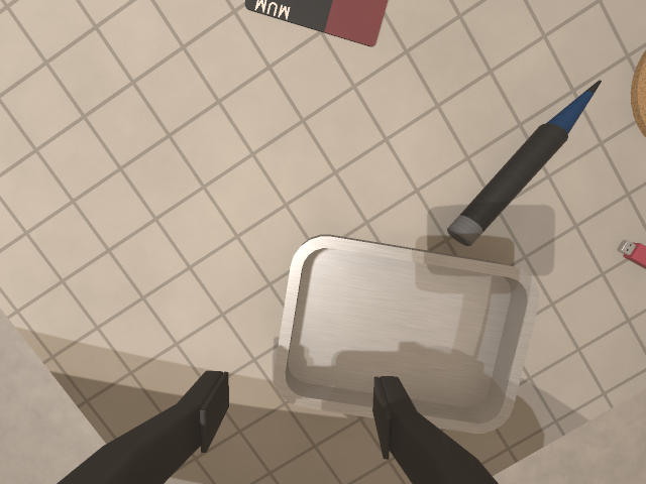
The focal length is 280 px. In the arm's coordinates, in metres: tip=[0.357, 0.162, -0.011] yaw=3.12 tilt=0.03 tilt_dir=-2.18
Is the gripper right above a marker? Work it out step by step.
Marker: at (518, 171)
Where the gripper would land: (307, 334)
Offset right in the image ≈ 0.127 m
Offset up in the image ≈ 0.112 m
Image right, in the arm's axes = (cos(yaw), sin(yaw)) = (cos(3.12), sin(3.12)) = (-1.000, 0.022)
Image up, in the arm's axes = (-sin(yaw), cos(yaw)) = (-0.022, -1.000)
Move = offset right × image right + offset up × image up = 0.127 × (-1.000, 0.022) + 0.112 × (-0.022, -1.000) = (-0.129, -0.109) m
Goal = tip + move = (0.357, 0.162) + (-0.129, -0.109) = (0.228, 0.053) m
Distance to move = √((-0.129)² + (-0.109)²) = 0.169 m
Lined up (within 0.02 m)? 0.169 ≥ 0.02, so no
